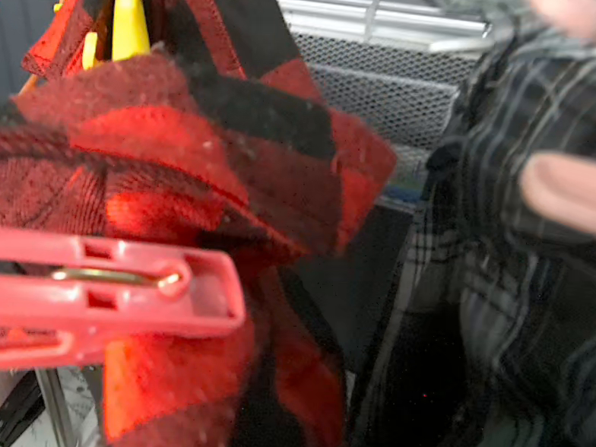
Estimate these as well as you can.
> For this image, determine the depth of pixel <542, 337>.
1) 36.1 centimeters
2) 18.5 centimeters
2) 18.5 centimeters
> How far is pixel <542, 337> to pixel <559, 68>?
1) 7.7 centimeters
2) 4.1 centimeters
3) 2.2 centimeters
1) 7.7 centimeters
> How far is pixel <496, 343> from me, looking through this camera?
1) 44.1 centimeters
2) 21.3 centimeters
2) 21.3 centimeters
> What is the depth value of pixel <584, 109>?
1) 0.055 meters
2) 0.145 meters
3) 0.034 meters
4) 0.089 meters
2) 0.145 meters
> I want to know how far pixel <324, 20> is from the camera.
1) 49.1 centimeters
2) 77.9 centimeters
1) 49.1 centimeters
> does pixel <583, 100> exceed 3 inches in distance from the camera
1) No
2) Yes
2) Yes
